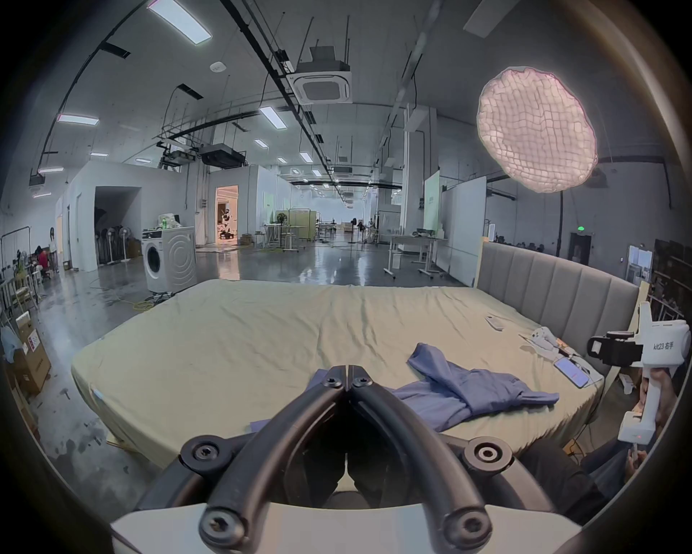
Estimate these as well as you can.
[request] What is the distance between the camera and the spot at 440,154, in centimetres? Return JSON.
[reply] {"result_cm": 613.6}
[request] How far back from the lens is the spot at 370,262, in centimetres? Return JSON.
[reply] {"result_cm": 474.6}
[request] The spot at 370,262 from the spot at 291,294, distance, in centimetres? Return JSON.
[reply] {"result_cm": 377.9}
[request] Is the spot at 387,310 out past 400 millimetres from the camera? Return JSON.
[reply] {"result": true}
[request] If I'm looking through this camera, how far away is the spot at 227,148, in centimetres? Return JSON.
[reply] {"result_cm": 519.6}
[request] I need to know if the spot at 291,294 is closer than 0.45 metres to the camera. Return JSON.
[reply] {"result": false}
